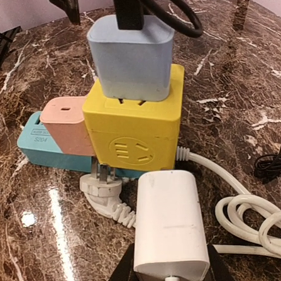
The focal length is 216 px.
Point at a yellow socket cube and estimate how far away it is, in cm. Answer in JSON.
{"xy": [136, 127], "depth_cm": 12.4}
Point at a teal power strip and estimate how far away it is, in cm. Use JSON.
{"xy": [39, 147], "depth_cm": 17.5}
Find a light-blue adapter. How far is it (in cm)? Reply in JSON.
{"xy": [131, 56], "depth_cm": 9.9}
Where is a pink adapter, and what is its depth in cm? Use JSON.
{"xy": [67, 125], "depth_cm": 14.0}
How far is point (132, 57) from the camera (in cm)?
9.9
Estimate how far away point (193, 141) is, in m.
0.22
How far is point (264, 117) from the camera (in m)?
0.25
